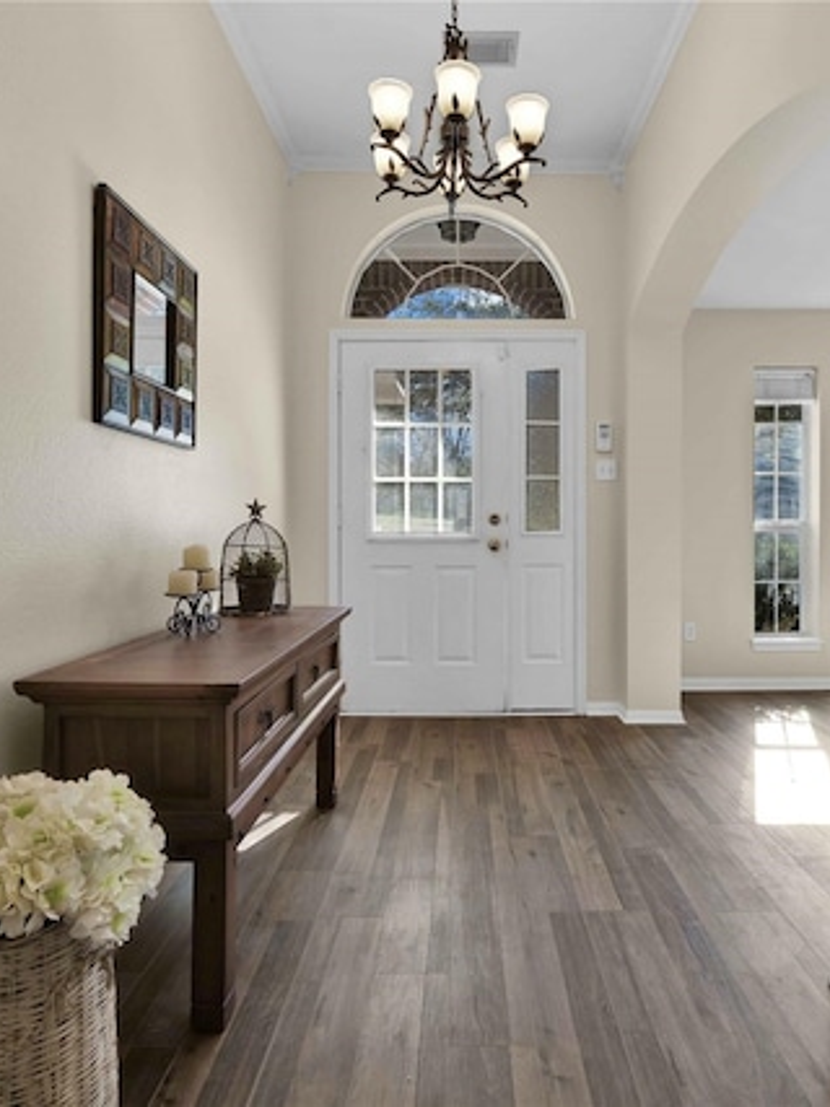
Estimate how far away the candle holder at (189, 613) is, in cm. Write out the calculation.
Opposite edges: (166, 620), (219, 620)
Actual span ≈ 15.7 cm
Apparent span = 219 − 166 = 53 px
Focal length ≈ 780 px
Depth = focal length × actual span / apparent span = 780 × 15.7 / 53 = 231.1 cm
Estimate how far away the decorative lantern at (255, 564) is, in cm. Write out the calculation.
Opposite edges: (254, 498), (259, 613)
Actual span ≈ 40.0 cm
Apparent span = √((259 − 254)² + (613 − 498)²) = 115 px
Depth = focal length × actual span / apparent span = 780 × 40.0 / 115 = 271.3 cm
